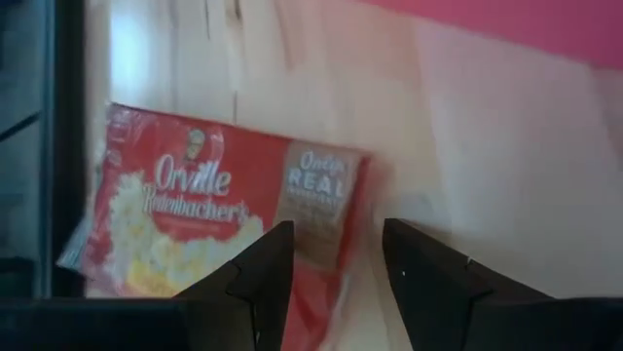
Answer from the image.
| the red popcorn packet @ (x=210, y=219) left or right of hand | Left. |
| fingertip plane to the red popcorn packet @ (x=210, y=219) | 1.2 inches. |
